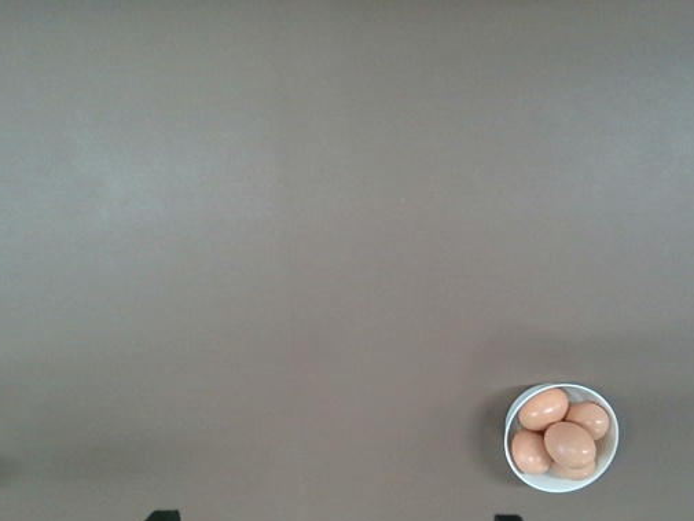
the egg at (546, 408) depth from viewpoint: 0.542 m
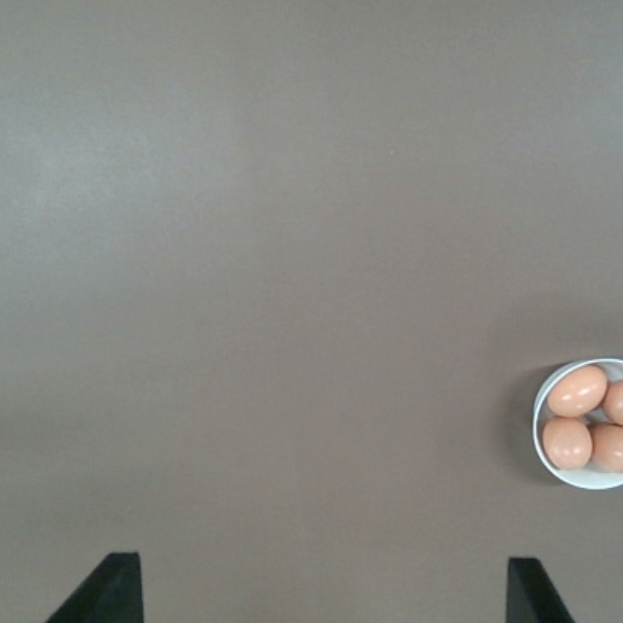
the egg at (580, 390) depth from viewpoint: 0.530 m
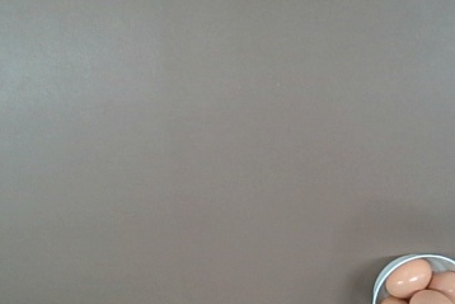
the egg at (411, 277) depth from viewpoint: 0.542 m
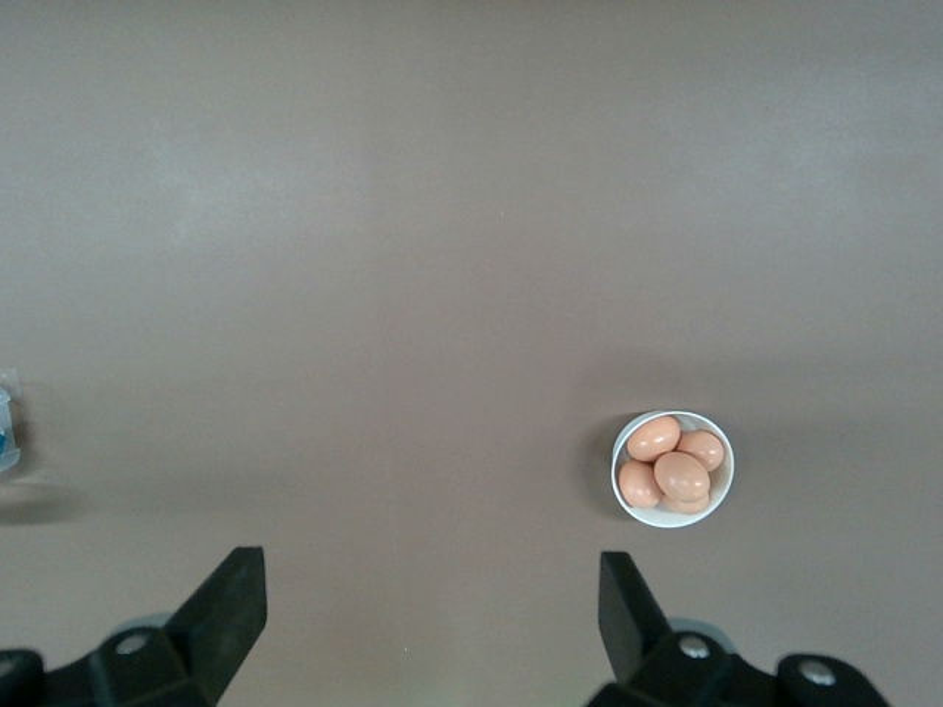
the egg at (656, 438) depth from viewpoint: 0.542 m
